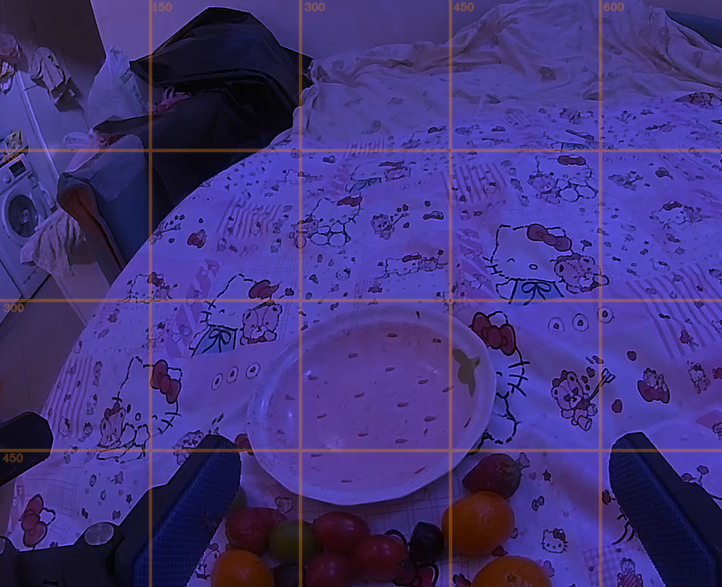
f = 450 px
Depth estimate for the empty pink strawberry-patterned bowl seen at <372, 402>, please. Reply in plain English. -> I'd estimate 36.3 centimetres.
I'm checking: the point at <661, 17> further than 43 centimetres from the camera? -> Yep
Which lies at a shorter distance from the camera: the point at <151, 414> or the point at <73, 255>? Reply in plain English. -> The nearer one is the point at <151, 414>.
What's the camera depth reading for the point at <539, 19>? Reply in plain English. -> Maybe 118.2 centimetres.
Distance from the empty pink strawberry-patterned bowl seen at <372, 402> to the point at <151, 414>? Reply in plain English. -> It's about 22.3 centimetres.
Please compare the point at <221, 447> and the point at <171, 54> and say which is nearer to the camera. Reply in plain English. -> The point at <221, 447>.
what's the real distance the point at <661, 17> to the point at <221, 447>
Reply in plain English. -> ~154.0 centimetres
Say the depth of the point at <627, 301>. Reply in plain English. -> It's about 33.9 centimetres away.
